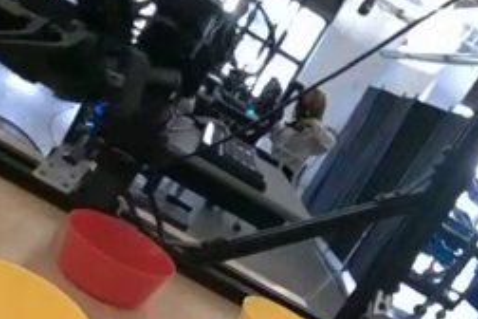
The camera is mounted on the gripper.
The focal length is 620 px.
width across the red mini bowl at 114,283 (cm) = 9.9
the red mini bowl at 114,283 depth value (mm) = 563
